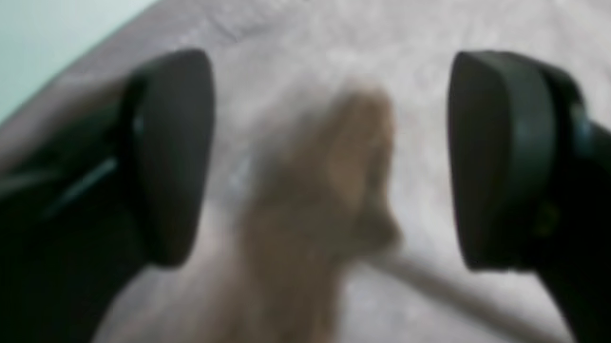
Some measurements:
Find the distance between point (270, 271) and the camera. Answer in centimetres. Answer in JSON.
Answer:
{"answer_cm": 13.9}
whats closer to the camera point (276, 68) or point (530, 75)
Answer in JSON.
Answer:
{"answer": "point (530, 75)"}
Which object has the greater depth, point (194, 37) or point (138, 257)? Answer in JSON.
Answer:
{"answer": "point (194, 37)"}
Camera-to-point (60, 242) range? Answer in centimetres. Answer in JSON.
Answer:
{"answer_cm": 7.1}
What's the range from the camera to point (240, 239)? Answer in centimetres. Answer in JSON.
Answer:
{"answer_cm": 13.7}
